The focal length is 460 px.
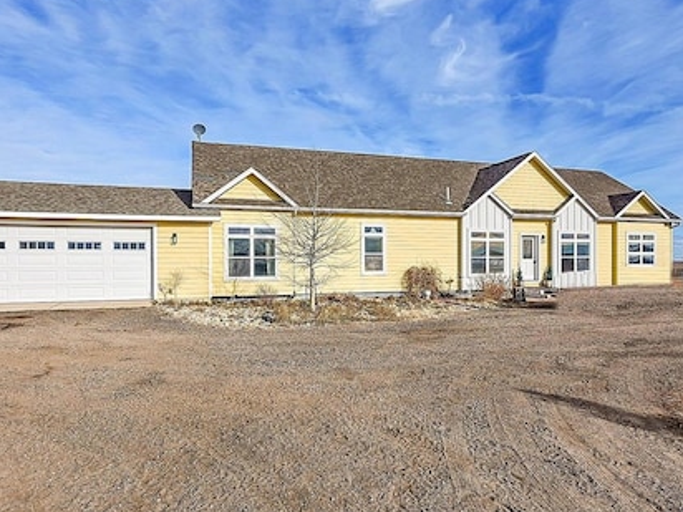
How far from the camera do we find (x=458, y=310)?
1470 centimetres

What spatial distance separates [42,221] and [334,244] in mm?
9873

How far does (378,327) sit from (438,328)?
57.2 inches

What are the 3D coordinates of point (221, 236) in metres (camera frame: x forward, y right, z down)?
(16.43, -4.34, -0.69)

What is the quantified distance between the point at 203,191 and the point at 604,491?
51.2 ft

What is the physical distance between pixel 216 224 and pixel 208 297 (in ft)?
8.60

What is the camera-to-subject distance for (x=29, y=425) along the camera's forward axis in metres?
4.51

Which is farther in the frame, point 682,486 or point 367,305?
point 367,305

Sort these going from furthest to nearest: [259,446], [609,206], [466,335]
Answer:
1. [609,206]
2. [466,335]
3. [259,446]

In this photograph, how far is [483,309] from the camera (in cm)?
1521

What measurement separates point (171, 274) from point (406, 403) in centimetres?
1246

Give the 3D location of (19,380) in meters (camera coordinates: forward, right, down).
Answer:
(6.14, -4.52, 1.74)

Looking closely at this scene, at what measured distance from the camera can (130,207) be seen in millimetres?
15589

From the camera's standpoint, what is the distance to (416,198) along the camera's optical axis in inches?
774

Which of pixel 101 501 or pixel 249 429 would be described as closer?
pixel 101 501

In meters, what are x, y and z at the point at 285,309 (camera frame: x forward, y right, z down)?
(13.47, -1.66, 1.58)

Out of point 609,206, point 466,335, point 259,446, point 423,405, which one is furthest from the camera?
point 609,206

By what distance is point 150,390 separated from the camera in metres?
5.82

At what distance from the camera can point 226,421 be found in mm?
4700

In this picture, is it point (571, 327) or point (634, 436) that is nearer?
point (634, 436)

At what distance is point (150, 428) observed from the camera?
14.7 ft

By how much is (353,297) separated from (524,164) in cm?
985

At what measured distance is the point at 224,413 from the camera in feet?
16.3
